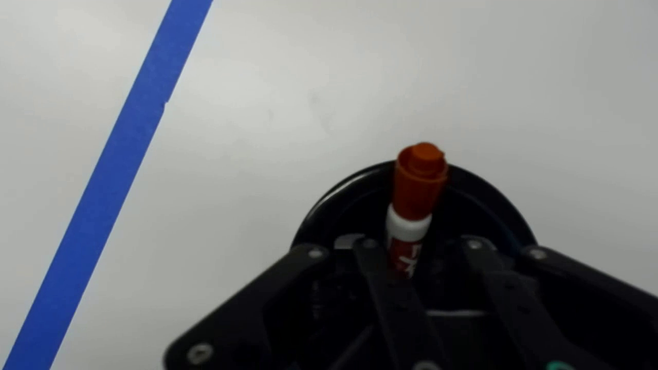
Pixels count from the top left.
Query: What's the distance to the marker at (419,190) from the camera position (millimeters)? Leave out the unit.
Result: 133
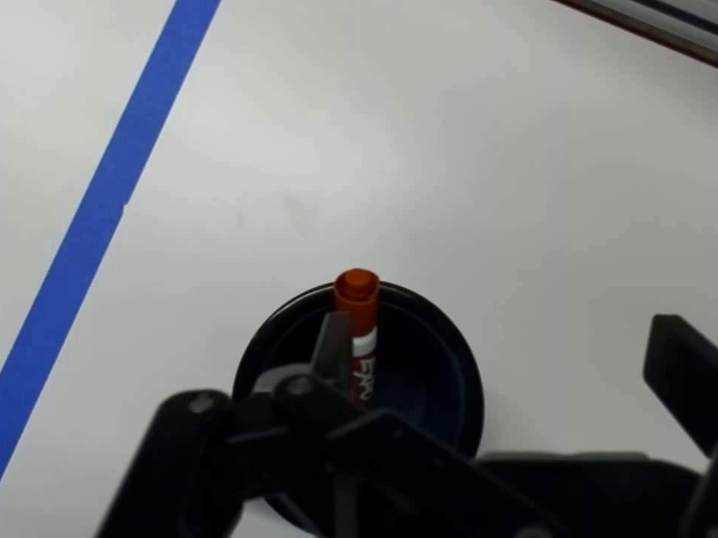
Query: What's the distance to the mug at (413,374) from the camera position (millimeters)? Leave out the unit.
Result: 277
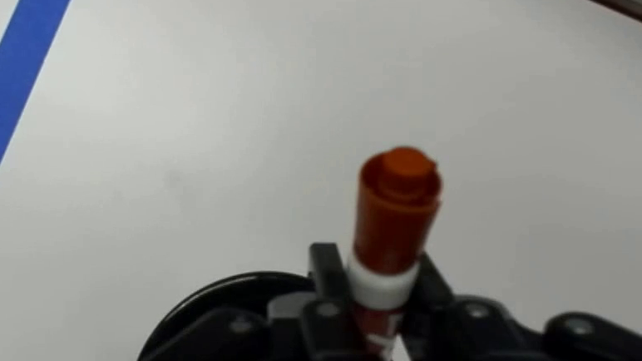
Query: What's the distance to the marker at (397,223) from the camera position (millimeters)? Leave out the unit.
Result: 139
